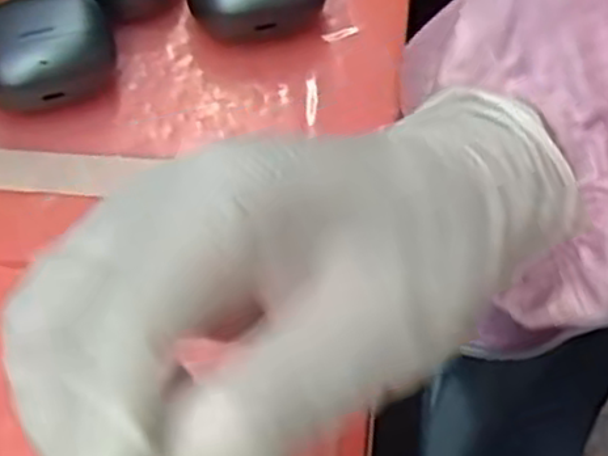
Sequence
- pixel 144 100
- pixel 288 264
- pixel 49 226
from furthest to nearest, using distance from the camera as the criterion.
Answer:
pixel 144 100 > pixel 49 226 > pixel 288 264

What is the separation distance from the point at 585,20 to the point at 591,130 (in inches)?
1.32

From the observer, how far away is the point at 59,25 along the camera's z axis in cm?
33.6

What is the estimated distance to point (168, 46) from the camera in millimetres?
371

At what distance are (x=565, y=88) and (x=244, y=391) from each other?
5.11 inches

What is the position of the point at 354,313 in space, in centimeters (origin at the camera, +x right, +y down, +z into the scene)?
(0.9, 1.6, 16.5)

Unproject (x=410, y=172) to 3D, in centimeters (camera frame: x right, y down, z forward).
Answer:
(2.2, -1.2, 19.1)

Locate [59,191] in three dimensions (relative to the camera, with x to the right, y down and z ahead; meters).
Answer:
(-0.092, -0.014, 0.328)

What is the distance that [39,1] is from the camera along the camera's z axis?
0.345m

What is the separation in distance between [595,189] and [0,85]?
0.217 m

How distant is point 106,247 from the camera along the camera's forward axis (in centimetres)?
17.1

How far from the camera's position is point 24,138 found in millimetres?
339

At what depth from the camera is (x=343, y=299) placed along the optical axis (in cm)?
16.5

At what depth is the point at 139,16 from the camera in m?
0.374

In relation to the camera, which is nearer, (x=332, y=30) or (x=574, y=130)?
(x=574, y=130)

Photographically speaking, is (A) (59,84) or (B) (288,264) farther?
(A) (59,84)

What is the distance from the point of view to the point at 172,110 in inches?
13.94

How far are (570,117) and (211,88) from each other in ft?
0.547

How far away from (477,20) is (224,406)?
0.150 meters

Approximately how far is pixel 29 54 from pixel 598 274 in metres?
0.214

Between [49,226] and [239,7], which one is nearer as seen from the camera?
[49,226]

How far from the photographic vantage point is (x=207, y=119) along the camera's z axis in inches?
13.81

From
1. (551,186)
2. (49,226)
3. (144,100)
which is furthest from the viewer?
(144,100)
